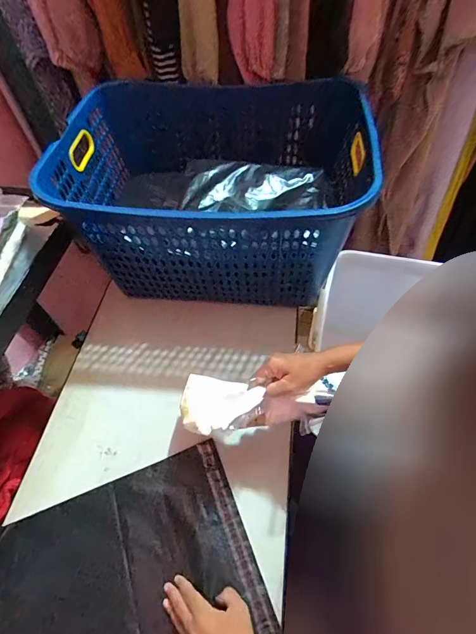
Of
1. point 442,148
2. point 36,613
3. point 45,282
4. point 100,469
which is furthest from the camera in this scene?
point 45,282

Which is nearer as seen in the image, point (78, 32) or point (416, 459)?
point (416, 459)

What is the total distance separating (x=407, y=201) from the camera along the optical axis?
1.00 metres

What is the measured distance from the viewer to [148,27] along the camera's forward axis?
747mm

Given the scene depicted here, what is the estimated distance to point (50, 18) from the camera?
733 mm

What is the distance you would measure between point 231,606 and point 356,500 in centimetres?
21.5

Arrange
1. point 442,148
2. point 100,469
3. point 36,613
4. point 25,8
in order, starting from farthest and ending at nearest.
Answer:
point 442,148
point 25,8
point 100,469
point 36,613

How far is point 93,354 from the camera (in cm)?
73.6

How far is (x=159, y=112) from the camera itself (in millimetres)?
783

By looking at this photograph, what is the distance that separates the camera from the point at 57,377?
1.12 m

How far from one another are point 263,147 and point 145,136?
272 mm

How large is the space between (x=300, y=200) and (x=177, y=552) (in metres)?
0.61

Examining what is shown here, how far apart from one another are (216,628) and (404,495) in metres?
0.29

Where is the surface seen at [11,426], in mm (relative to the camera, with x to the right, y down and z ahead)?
(-564, 272, 876)

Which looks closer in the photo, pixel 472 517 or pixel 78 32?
pixel 472 517

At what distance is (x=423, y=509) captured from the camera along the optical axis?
45.1 cm

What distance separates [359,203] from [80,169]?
1.689 ft

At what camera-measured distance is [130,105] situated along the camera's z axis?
30.19 inches

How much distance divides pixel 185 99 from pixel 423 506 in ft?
2.79

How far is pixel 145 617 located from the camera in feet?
1.60

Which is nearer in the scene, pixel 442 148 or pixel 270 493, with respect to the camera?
pixel 270 493

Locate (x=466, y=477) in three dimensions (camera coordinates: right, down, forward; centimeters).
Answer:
(28.6, 20.0, 44.0)

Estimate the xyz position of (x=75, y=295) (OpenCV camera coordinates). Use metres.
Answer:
(-0.528, -0.069, 1.146)
